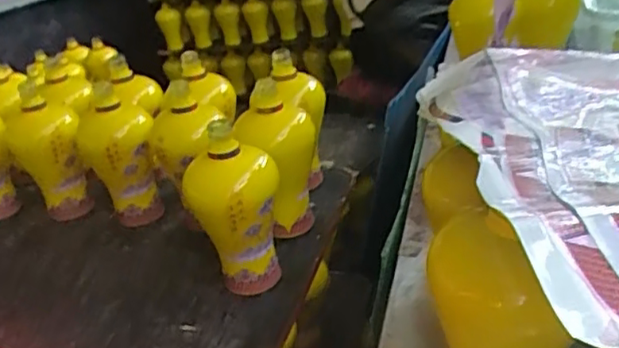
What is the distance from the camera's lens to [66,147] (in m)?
0.831

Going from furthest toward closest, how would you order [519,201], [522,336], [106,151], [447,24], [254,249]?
[447,24] → [106,151] → [254,249] → [522,336] → [519,201]

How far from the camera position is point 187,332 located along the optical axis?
67.6 centimetres

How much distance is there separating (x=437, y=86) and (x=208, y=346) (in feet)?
1.165

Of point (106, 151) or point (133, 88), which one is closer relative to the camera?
point (106, 151)

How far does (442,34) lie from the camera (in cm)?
101.5

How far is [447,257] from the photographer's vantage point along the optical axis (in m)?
0.400

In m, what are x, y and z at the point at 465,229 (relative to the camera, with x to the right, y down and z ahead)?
(0.100, 0.036, 0.400)

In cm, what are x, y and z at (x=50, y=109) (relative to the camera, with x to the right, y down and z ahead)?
(-35.1, -8.8, 84.4)

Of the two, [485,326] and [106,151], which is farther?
[106,151]

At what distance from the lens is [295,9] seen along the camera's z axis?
1376mm

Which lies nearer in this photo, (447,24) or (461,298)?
(461,298)

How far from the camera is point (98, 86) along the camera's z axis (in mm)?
809

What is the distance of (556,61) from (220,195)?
342 mm

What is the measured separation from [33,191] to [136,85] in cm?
25.9

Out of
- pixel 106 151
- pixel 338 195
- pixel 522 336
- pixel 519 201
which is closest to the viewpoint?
pixel 519 201

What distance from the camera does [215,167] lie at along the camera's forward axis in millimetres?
654

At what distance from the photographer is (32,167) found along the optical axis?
86.0cm

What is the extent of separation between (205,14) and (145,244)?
861 millimetres

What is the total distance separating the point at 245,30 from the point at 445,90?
1.173 meters

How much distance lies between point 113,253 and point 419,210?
0.430 metres

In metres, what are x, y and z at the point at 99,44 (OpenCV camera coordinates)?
(-0.526, -0.326, 1.568)

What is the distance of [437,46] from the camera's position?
1.080m
